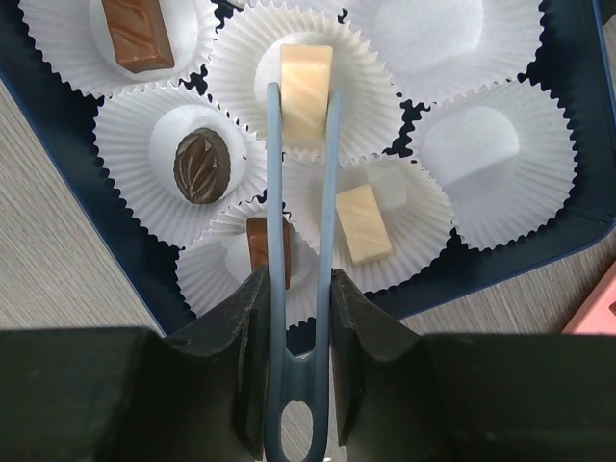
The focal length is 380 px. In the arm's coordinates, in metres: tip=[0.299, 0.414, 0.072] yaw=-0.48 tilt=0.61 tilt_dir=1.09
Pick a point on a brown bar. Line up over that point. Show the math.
Brown bar: at (255, 225)
Spot straight below the gripper: (303, 246)
Offset right in the image ≈ -0.023 m
Offset up in the image ≈ 0.010 m
Image right, in the arm's axes = (cos(yaw), sin(yaw)) = (cos(-0.48), sin(-0.48)) = (0.887, -0.462)
Image up, in the arm's axes = (-sin(yaw), cos(yaw)) = (0.462, 0.887)
Move = offset right × image right + offset up × image up = -0.023 × (0.887, -0.462) + 0.010 × (0.462, 0.887) = (-0.016, 0.019) m
Goal = tip + move = (0.299, 0.414) + (-0.016, 0.019) = (0.283, 0.433) m
Distance to move = √((-0.016)² + 0.019²) = 0.025 m
Lined up to begin with (within 0.02 m)? 0.025 ≥ 0.02, so no
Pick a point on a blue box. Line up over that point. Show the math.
Blue box: at (570, 67)
Spot straight below the gripper: (303, 246)
Offset right in the image ≈ 0.098 m
Offset up in the image ≈ 0.079 m
Image right, in the arm's axes = (cos(yaw), sin(yaw)) = (cos(-0.48), sin(-0.48)) = (0.887, -0.462)
Image up, in the arm's axes = (-sin(yaw), cos(yaw)) = (0.462, 0.887)
Move = offset right × image right + offset up × image up = 0.098 × (0.887, -0.462) + 0.079 × (0.462, 0.887) = (0.123, 0.025) m
Goal = tip + move = (0.299, 0.414) + (0.123, 0.025) = (0.422, 0.439) m
Distance to move = √(0.123² + 0.025²) = 0.126 m
Lined up to begin with (within 0.02 m)? 0.126 ≥ 0.02, so no
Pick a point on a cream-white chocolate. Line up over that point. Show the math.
Cream-white chocolate: at (358, 211)
Spot straight below the gripper: (303, 246)
Offset right in the image ≈ 0.025 m
Offset up in the image ≈ 0.020 m
Image right, in the arm's axes = (cos(yaw), sin(yaw)) = (cos(-0.48), sin(-0.48)) = (0.887, -0.462)
Image up, in the arm's axes = (-sin(yaw), cos(yaw)) = (0.462, 0.887)
Move = offset right × image right + offset up × image up = 0.025 × (0.887, -0.462) + 0.020 × (0.462, 0.887) = (0.031, 0.006) m
Goal = tip + move = (0.299, 0.414) + (0.031, 0.006) = (0.330, 0.420) m
Distance to move = √(0.031² + 0.006²) = 0.032 m
Lined up to begin with (within 0.02 m)? 0.032 ≥ 0.02, so no
